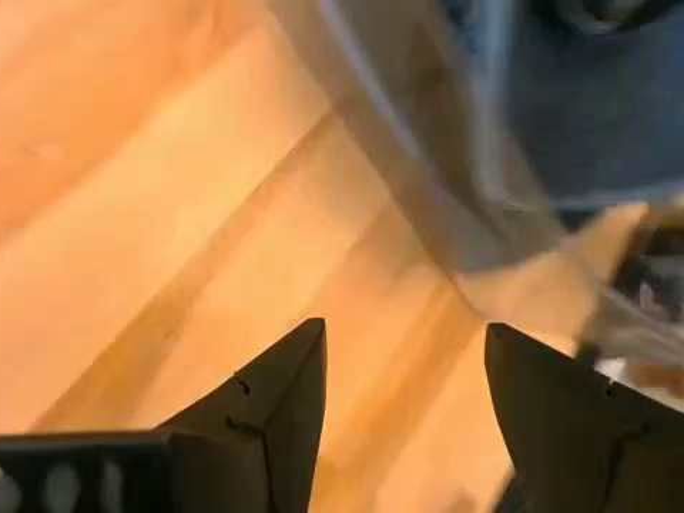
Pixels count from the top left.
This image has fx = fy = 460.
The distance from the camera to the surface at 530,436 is 3 inches.
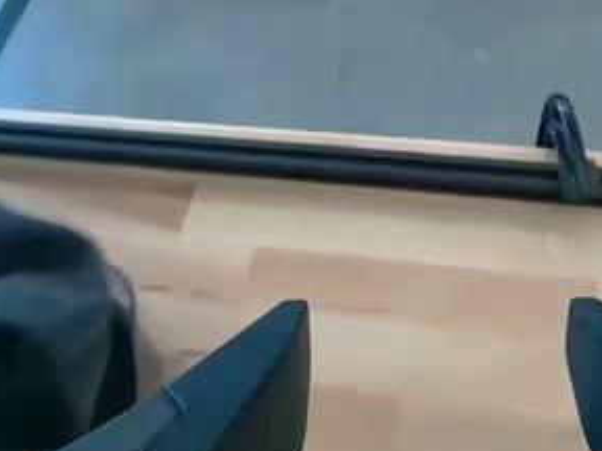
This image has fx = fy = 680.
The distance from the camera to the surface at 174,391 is 3 inches.
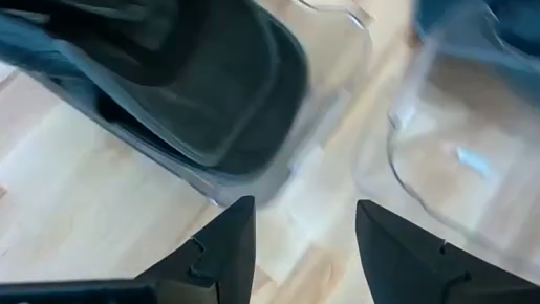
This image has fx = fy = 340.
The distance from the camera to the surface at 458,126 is 17 inches.
